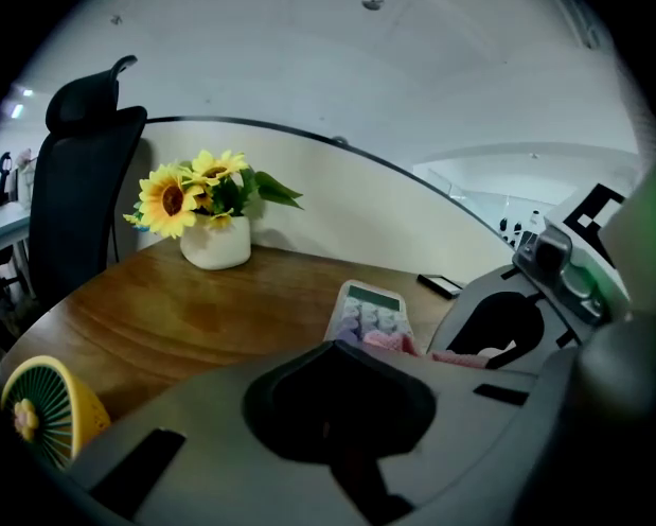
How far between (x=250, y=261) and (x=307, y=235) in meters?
0.15

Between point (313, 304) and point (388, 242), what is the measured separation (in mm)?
304

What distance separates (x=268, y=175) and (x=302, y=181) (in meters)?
0.15

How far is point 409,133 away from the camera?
1.264 feet

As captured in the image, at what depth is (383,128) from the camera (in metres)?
0.37

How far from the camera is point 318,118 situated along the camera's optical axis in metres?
0.33

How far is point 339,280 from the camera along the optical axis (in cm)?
29.7

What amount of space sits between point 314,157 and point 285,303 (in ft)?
1.00

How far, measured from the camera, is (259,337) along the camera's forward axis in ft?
0.44

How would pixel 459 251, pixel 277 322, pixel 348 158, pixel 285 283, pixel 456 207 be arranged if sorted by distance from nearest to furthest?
1. pixel 277 322
2. pixel 285 283
3. pixel 348 158
4. pixel 456 207
5. pixel 459 251

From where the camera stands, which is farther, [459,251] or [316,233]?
[459,251]

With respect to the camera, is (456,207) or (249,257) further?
(456,207)

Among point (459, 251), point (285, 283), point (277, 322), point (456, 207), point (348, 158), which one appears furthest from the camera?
point (459, 251)

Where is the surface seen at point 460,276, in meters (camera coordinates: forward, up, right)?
(0.540, -0.054, 0.539)

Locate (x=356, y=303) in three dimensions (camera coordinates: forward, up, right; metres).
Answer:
(0.180, -0.047, 0.033)

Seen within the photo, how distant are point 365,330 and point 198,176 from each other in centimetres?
23.7

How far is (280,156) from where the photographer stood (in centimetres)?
29.8

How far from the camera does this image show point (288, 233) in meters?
0.36

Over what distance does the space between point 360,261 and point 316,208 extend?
180 mm

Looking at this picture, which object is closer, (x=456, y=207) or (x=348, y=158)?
(x=348, y=158)

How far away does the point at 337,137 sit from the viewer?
34.9cm

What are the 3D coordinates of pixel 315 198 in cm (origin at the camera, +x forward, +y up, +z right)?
(34.5, 14.4, -2.9)

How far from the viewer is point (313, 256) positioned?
1.266 feet
